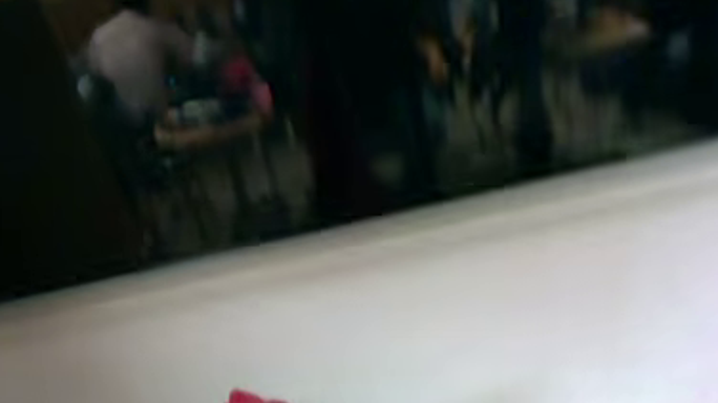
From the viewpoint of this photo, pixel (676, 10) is 0.67 m away.
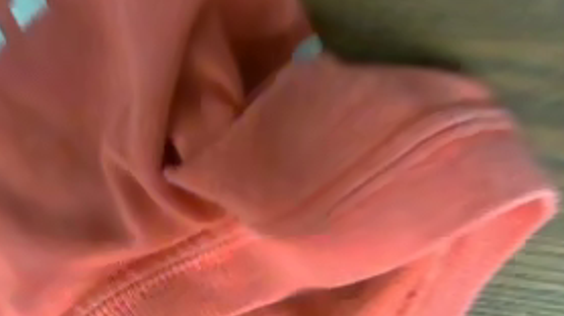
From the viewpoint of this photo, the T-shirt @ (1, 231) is 0.16 m away.
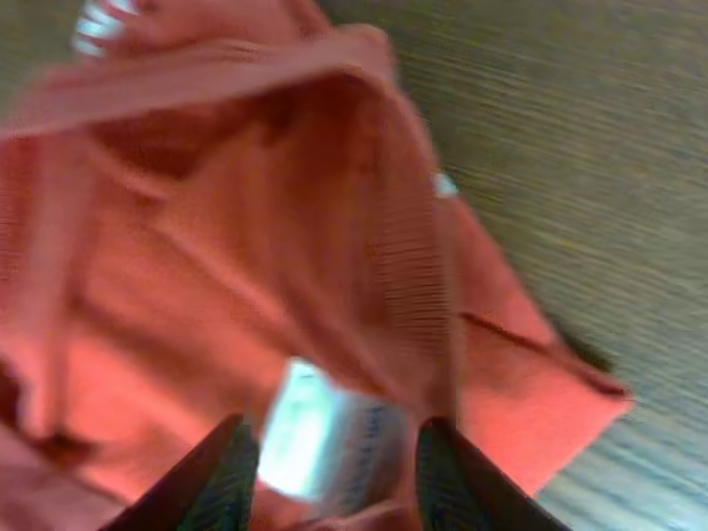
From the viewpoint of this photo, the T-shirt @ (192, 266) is 0.13 m away.
